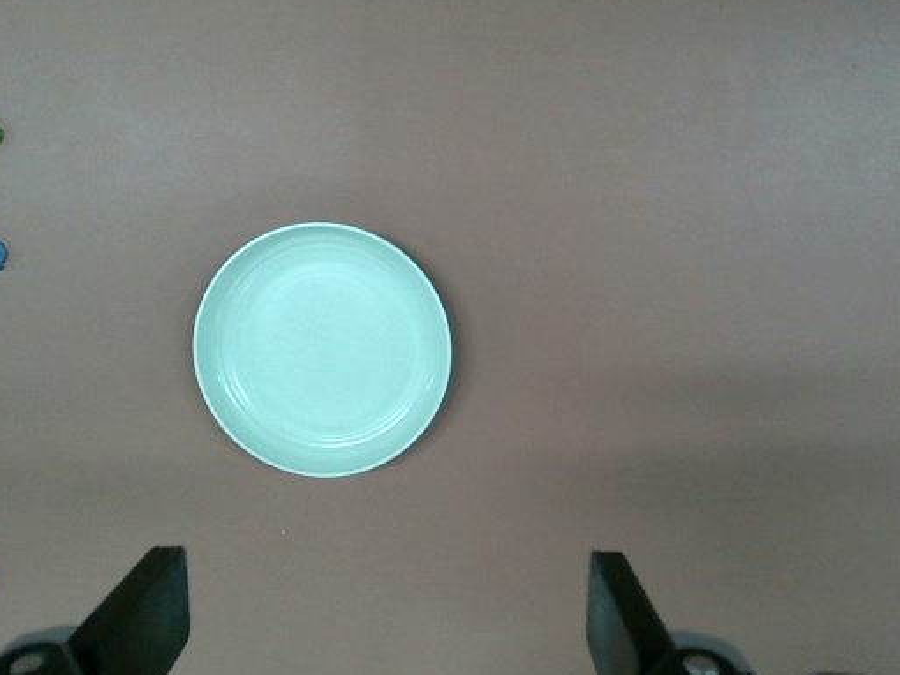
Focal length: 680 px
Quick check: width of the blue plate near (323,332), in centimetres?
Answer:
around 20 centimetres
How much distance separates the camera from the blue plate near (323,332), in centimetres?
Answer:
around 54 centimetres
